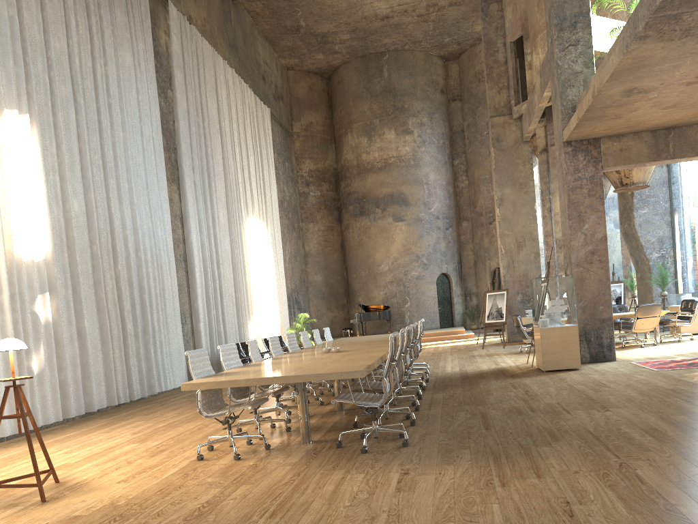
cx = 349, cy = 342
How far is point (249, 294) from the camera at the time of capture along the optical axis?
17.3 m

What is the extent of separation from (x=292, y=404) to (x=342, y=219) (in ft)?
60.9

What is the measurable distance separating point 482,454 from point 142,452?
354cm

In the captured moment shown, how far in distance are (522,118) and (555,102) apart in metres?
6.56

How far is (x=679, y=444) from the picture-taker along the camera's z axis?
4.58m

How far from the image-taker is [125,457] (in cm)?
604

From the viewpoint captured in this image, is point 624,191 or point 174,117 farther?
point 624,191

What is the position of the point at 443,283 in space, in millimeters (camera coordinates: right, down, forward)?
(3924, -2475, 24899)

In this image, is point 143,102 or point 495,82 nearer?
point 143,102

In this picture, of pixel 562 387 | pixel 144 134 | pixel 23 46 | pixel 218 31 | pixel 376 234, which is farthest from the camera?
pixel 376 234

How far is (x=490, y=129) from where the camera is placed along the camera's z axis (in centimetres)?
1723

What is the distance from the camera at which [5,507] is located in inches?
180

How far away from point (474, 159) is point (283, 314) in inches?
425

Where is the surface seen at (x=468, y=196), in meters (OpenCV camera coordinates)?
(5.11, -6.26, 25.57)

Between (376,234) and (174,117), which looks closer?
(174,117)

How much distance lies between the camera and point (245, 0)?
1849 cm

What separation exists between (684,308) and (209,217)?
440 inches

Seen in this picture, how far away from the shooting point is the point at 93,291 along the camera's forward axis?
9.70 m

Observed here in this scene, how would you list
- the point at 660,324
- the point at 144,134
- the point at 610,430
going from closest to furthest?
the point at 610,430 < the point at 144,134 < the point at 660,324

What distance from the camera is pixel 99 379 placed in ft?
31.7

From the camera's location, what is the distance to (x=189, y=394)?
454 inches

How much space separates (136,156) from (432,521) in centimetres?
1033

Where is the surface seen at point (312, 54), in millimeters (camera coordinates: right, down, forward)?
(-1436, -11333, 23582)
